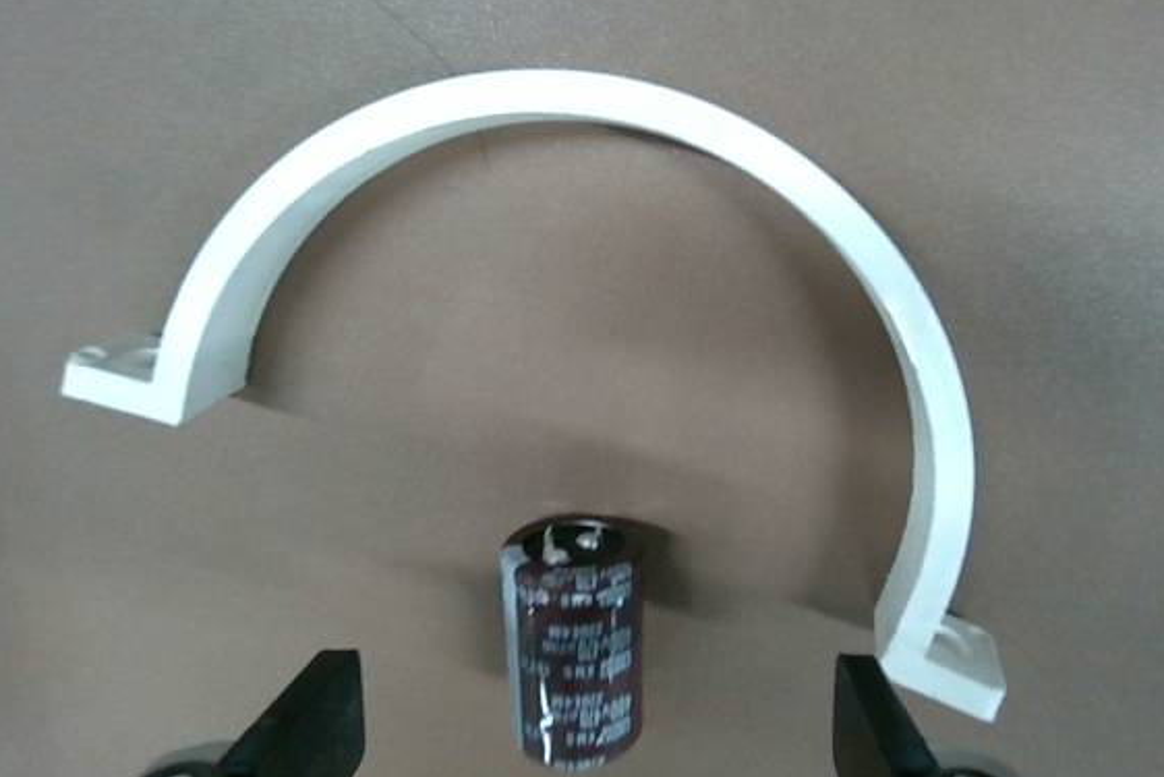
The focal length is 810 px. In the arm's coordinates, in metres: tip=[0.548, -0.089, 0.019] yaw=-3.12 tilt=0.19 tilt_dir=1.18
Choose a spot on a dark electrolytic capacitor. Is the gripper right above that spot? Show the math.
Dark electrolytic capacitor: pixel (576, 645)
Spot straight below the gripper: (598, 697)
Error right in the image ≈ -0.004 m
Error up in the image ≈ 0.013 m
Image right, in the arm's axes = (cos(yaw), sin(yaw)) = (cos(-3.12), sin(-3.12)) = (-1.000, -0.022)
Image up, in the arm's axes = (-sin(yaw), cos(yaw)) = (0.022, -1.000)
Move = error right × image right + error up × image up = -0.004 × (-1.000, -0.022) + 0.013 × (0.022, -1.000) = (0.004, -0.013) m
Goal = tip + move = (0.548, -0.089) + (0.004, -0.013) = (0.552, -0.102) m
Distance to move = √(0.004² + (-0.013)²) = 0.014 m
Lined up (within 0.02 m)? 0.014 < 0.02, so yes
